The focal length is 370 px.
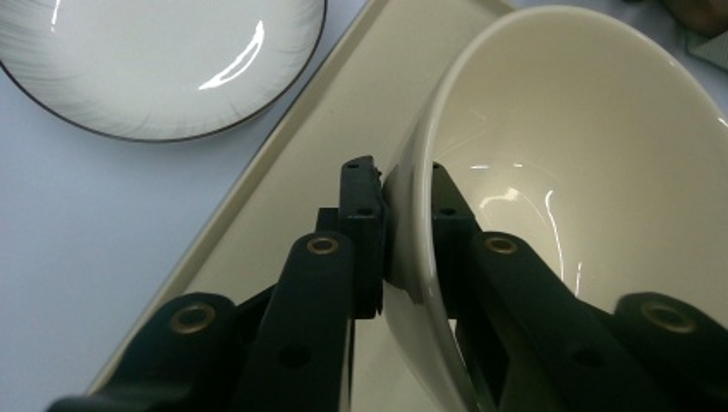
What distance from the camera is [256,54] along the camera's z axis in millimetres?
230

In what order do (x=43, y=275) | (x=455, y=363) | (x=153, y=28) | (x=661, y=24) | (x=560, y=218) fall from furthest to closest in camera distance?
(x=661, y=24) > (x=153, y=28) > (x=43, y=275) > (x=560, y=218) > (x=455, y=363)

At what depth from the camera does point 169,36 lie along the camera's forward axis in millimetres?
227

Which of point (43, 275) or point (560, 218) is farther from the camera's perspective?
point (43, 275)

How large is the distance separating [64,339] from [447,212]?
0.216 metres

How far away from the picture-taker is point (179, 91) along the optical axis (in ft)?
0.722

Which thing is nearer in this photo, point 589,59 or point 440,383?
point 440,383

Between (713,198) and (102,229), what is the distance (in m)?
0.278

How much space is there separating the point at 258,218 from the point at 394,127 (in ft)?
0.330

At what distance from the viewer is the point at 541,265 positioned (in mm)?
69

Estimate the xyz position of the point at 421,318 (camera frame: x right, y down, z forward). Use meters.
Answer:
(0.012, 0.024, 0.078)

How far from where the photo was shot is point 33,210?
203 mm

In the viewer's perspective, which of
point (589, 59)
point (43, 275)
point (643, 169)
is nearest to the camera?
point (589, 59)

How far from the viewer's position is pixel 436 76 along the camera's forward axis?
0.247m

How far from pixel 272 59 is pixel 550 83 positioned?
0.523 ft

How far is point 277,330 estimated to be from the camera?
0.182 ft

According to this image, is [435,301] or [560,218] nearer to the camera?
[435,301]

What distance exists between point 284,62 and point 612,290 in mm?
208

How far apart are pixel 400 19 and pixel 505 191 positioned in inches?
5.88

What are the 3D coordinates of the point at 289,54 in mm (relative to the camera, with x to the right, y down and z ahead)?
(-44, -91, 224)

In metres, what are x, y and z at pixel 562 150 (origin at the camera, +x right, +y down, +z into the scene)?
(0.088, -0.024, 0.163)

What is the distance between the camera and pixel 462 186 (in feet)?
0.555

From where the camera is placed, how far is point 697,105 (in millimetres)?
122
